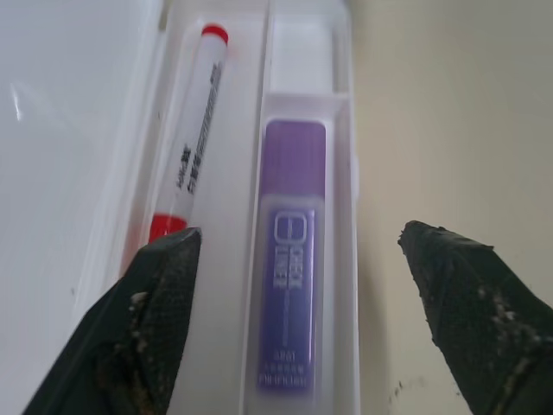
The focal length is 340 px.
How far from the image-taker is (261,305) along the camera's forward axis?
0.392 ft

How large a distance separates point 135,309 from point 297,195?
0.08 m

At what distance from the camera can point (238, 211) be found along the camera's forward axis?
150mm

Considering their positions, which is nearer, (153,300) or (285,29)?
(153,300)

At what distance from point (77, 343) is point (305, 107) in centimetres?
13.4

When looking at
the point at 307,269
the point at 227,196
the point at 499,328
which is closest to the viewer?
the point at 499,328

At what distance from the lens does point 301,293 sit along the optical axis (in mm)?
119

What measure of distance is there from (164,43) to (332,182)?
0.11 metres

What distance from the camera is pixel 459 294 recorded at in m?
0.07

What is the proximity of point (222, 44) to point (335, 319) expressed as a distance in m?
0.14

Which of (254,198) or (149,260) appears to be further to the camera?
(254,198)

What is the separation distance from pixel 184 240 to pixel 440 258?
65mm

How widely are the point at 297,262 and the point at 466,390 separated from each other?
0.06 m

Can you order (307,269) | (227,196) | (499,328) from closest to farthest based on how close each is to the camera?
(499,328), (307,269), (227,196)

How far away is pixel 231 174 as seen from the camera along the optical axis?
0.15 m

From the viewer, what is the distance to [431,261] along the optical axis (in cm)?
8.6

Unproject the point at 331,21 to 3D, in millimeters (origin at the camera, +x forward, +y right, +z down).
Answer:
(181, 30, -103)

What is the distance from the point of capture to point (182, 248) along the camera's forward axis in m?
0.09

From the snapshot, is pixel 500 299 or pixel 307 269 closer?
pixel 500 299

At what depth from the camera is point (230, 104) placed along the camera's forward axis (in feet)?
0.54

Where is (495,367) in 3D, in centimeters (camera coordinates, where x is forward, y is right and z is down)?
(6.3, 4.1, 2.9)

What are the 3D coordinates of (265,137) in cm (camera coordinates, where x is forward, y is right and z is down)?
(14.5, -0.4, -3.2)

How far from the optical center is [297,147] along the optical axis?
0.455ft
